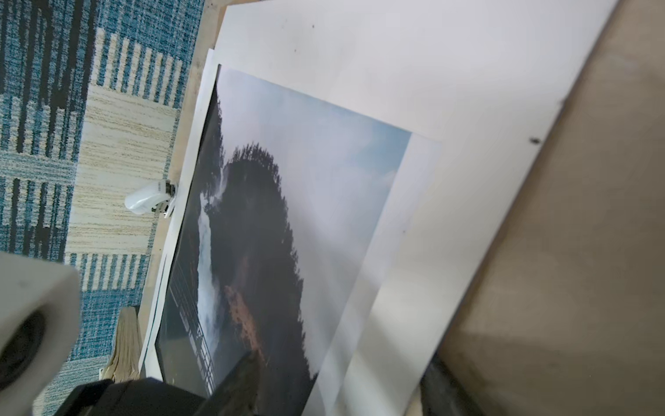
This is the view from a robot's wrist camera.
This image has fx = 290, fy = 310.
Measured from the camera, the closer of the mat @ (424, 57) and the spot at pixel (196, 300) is the mat @ (424, 57).
